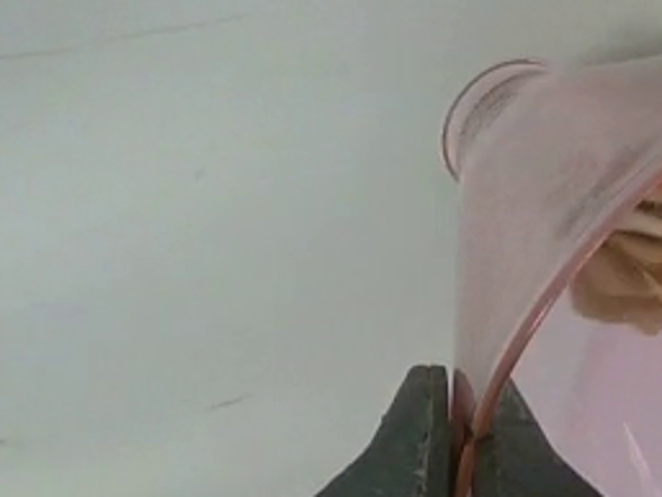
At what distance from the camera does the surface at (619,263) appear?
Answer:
About 7.6 inches.
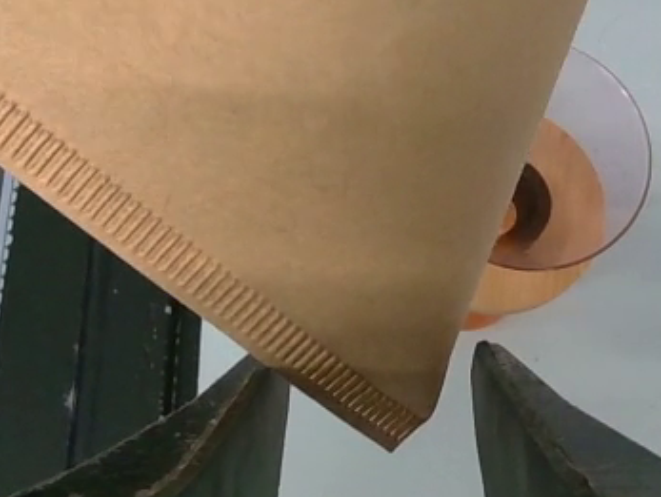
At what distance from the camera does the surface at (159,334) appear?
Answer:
About 20.8 inches.
